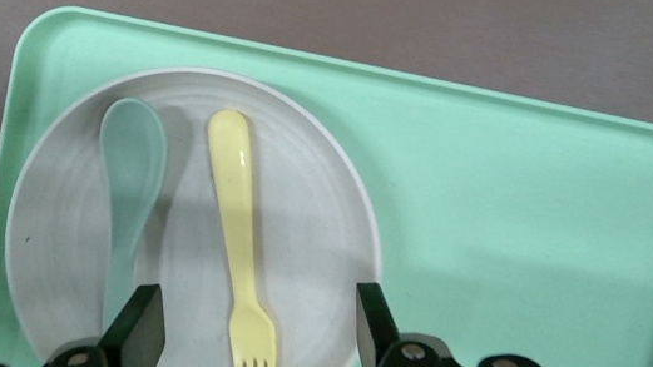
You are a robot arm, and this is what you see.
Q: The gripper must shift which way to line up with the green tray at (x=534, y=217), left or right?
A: Right
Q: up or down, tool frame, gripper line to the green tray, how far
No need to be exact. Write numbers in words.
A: Three millimetres up
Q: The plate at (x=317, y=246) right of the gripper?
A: Yes
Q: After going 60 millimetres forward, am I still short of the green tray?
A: Yes
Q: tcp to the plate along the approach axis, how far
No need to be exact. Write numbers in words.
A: Ninety-nine millimetres
